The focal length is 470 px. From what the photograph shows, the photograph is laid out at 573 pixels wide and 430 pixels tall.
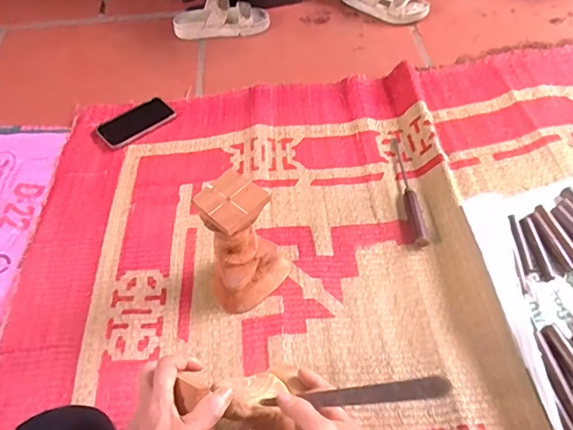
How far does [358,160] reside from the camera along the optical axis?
87.1cm

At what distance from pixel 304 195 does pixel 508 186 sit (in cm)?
35.5

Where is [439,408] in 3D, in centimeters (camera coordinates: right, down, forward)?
(19.8, 25.0, 61.0)

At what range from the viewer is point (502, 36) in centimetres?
106.4

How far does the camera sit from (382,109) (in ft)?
3.100

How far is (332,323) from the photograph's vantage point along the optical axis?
69.1 centimetres

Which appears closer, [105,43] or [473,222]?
[473,222]

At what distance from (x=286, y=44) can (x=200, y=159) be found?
15.30 inches

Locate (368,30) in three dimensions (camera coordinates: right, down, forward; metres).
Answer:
(0.192, -0.432, 1.107)

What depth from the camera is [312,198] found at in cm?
82.8

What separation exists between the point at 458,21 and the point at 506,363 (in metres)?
0.820

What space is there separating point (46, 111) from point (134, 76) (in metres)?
0.201

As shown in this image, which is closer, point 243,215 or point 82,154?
point 243,215

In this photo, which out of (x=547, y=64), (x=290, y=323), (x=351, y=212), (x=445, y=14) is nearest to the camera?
(x=290, y=323)

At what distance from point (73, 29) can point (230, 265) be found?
0.758 m

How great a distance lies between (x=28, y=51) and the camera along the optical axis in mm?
1043

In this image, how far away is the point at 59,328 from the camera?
689 millimetres

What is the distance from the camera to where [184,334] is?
0.689 metres

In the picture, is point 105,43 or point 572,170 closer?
point 572,170

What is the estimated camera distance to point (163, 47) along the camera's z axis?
1.093 m

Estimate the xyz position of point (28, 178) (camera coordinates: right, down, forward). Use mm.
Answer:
(-463, -66, 859)

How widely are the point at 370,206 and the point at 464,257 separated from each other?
177mm

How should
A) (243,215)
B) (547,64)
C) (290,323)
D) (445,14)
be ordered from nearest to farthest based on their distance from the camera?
(243,215) → (290,323) → (547,64) → (445,14)
